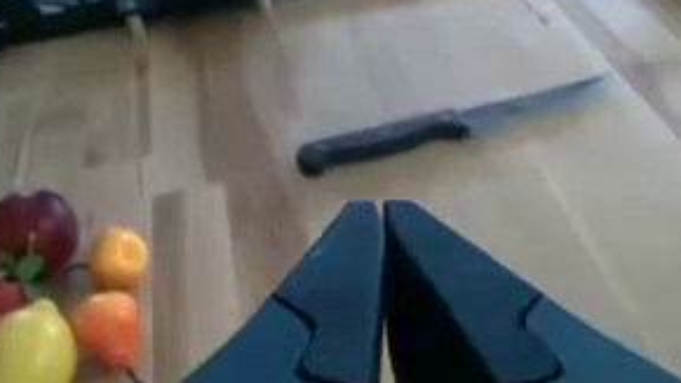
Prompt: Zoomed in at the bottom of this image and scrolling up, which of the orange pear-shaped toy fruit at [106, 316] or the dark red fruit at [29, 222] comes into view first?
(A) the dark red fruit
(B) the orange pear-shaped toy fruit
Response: B

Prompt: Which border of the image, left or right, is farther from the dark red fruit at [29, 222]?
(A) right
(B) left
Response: A

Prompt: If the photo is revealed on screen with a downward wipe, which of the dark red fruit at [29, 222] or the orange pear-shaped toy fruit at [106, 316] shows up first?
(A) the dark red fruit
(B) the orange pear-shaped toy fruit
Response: A

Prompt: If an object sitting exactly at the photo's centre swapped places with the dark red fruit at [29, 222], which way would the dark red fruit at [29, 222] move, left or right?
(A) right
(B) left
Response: A

